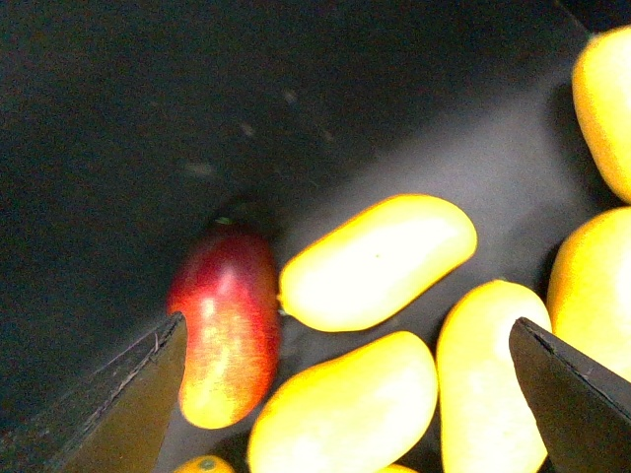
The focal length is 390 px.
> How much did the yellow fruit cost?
Can't tell from the photo.
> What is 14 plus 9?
It's 23.
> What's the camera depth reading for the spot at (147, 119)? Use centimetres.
28.2 centimeters
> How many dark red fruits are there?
There is one dark red fruit.
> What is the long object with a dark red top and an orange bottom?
It looks like a mango.
